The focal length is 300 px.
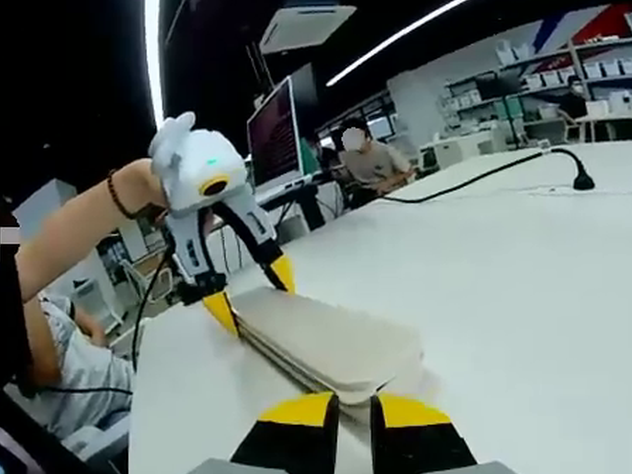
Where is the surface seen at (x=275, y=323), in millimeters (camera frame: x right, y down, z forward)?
(-31, 64, 216)

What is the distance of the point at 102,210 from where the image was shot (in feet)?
0.94

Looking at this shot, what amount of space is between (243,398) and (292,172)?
552 mm

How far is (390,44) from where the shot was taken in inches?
149.97

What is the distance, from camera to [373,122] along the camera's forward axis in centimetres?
587.1

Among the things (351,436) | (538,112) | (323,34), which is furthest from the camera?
(538,112)

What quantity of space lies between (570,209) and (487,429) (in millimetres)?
311

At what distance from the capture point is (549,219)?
263mm

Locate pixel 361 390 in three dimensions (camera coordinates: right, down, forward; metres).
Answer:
(0.019, 0.068, 0.119)

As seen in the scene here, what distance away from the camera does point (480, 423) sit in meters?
0.10

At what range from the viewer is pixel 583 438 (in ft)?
0.20

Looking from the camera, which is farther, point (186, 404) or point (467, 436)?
point (186, 404)

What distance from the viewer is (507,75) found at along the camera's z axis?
2669 millimetres

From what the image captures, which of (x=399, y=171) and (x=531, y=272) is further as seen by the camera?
(x=399, y=171)

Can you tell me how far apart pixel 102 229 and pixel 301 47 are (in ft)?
11.92

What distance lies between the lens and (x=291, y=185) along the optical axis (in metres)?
0.61

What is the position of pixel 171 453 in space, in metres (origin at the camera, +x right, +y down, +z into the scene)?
(-0.108, 0.145, 0.148)

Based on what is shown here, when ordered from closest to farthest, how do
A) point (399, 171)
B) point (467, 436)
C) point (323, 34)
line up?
1. point (467, 436)
2. point (399, 171)
3. point (323, 34)

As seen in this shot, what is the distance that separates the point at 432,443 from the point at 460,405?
0.230ft

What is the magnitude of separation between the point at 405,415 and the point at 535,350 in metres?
0.10

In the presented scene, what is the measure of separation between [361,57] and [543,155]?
14.452 ft

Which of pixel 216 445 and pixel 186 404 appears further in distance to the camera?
pixel 186 404

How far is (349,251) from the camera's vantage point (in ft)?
1.43
